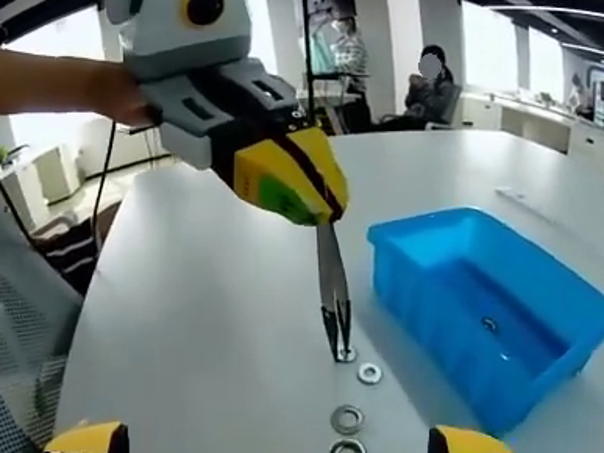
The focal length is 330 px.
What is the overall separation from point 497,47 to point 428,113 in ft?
10.87

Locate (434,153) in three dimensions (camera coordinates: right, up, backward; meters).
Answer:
(0.282, 0.163, -0.657)

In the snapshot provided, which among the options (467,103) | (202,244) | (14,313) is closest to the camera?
(14,313)

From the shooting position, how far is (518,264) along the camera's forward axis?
0.744 ft

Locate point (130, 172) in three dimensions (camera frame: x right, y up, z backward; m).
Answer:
(-2.115, 0.746, -3.708)

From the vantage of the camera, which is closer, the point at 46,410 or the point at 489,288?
the point at 46,410

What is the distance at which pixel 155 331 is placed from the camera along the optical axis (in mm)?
226

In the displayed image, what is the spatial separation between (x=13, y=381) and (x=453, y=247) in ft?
1.26

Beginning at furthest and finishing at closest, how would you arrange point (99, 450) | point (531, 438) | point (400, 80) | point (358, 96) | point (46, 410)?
1. point (400, 80)
2. point (358, 96)
3. point (46, 410)
4. point (531, 438)
5. point (99, 450)

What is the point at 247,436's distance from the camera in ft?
0.48

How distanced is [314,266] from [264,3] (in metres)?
4.36

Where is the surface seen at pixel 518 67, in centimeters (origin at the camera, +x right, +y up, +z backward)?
(347.0, 271.7, -402.6)

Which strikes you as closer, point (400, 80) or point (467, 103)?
point (467, 103)

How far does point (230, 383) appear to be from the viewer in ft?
0.60

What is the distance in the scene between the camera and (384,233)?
245 millimetres

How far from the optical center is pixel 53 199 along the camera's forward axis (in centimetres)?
313.1

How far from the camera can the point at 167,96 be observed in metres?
0.16

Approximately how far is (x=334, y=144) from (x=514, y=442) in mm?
687

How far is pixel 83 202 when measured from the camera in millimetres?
2968

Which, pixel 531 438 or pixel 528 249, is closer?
pixel 531 438

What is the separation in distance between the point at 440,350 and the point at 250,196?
0.467 ft

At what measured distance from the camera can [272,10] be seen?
3.54 m

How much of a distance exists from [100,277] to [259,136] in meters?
0.27
